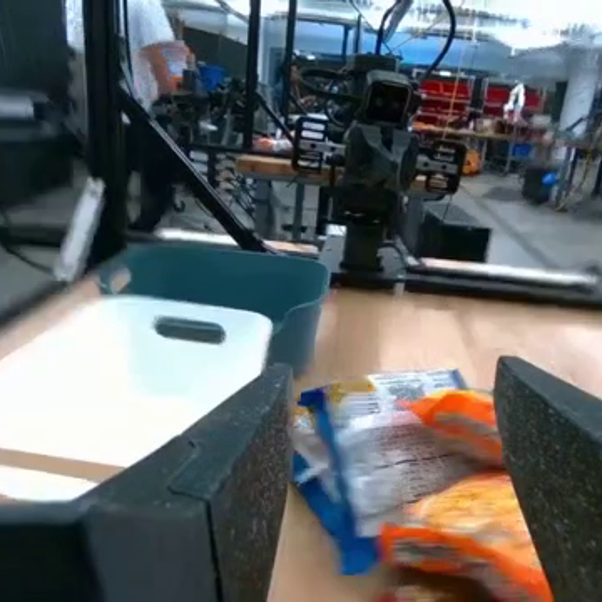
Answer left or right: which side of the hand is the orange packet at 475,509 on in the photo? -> Right.
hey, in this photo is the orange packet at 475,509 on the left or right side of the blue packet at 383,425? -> Right.
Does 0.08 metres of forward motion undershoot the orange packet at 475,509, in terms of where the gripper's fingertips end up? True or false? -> True.
